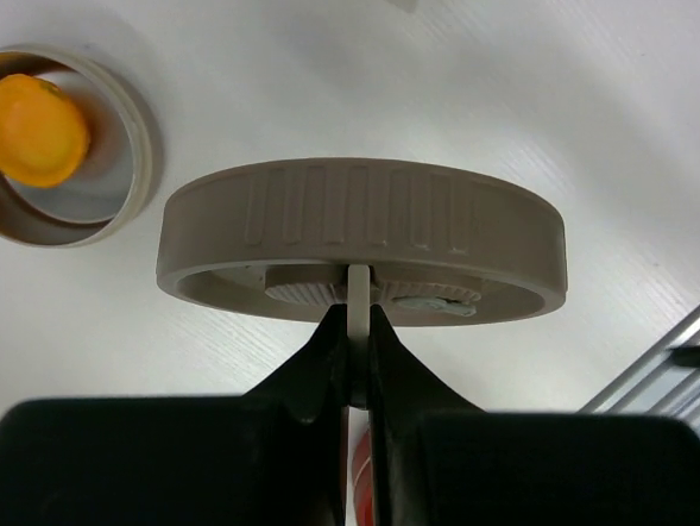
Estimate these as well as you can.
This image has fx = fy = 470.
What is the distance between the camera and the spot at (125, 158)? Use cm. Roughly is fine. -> About 31 centimeters
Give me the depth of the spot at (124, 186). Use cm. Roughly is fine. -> About 31 centimeters
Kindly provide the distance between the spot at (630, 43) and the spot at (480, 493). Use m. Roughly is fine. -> About 0.38 meters
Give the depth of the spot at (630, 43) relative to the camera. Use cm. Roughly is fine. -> About 32 centimeters
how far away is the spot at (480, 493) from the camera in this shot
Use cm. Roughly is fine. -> About 3 centimeters
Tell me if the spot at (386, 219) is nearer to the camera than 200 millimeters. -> Yes
